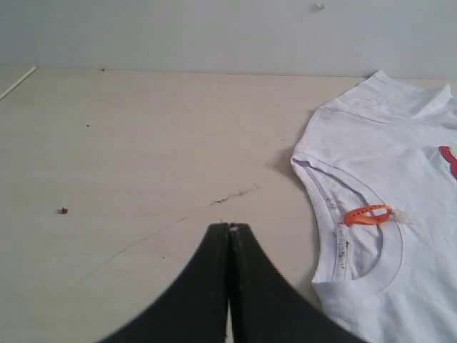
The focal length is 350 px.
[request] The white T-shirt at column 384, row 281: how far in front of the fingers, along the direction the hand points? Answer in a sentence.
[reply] The forward distance from the fingertips along the gripper's axis to the white T-shirt at column 384, row 281 is 14.7 cm.
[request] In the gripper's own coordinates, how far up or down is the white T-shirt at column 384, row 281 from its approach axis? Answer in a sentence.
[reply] In the gripper's frame, the vertical correction needed to align with the white T-shirt at column 384, row 281 is 13.7 cm down.
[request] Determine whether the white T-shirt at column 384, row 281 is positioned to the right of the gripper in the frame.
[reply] Yes
